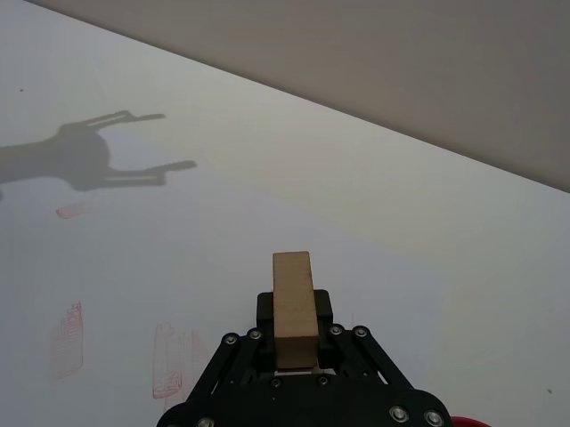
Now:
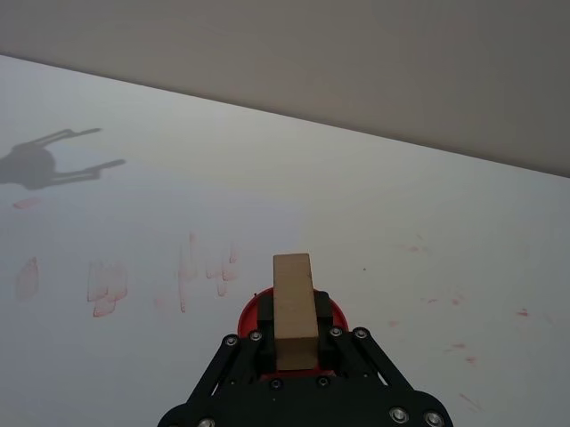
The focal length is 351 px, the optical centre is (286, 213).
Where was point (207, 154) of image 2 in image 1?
[299, 166]
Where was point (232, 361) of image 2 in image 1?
on the gripper
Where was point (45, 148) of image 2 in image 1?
[98, 132]
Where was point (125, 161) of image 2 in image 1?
[195, 163]
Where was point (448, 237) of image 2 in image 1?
out of view
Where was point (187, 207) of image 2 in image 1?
[282, 244]
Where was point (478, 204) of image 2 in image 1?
out of view
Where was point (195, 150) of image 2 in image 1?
[283, 159]
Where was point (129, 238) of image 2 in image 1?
[208, 286]
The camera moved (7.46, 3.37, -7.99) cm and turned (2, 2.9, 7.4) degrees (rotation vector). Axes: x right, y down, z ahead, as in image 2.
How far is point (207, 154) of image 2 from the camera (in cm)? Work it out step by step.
In image 1: (299, 166)
Lens distortion: small
Corrected for the turn = (299, 166) rotated by (-2, -2.9, -7.4) degrees = (276, 178)
Parallax in x = 276 - 207 = 69 px
Pixels from centre = 276 - 286 = -10 px
Depth = (focal length × move right - pixels from centre × move ahead) / parallax = (351 × 7.46 - (-10) × (-7.99)) / 69 = (2618.46 - 79.9) / 69 = 2538.56 / 69 = 36.8 cm
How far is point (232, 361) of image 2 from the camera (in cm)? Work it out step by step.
In image 1: it moves with the camera, so can't triangulate
Estimated depth ≈ 13.4 cm
